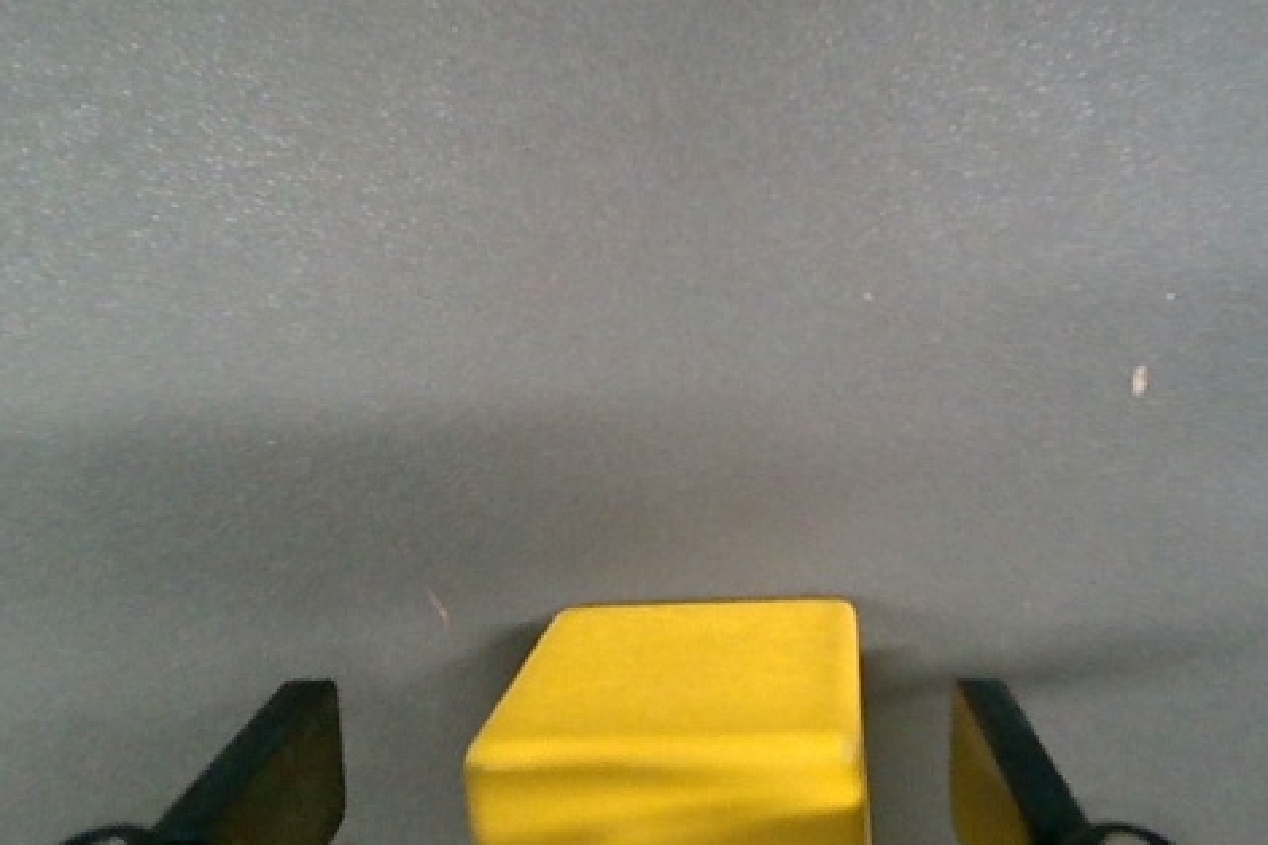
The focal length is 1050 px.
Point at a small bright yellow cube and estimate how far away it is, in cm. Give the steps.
Position in the image: (666, 773)
Edges: (470, 807), (866, 793)
Size in pixels = √((866 − 470)² + (807 − 793)²) = 396 px
Physical size ≈ 4.8 cm
Distance from the camera = focal length × physical size ÷ size in pixels = 1050 × 4.8 ÷ 396 = 12.7 cm
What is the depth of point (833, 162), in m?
0.165
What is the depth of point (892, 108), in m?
0.165
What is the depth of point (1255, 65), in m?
0.165
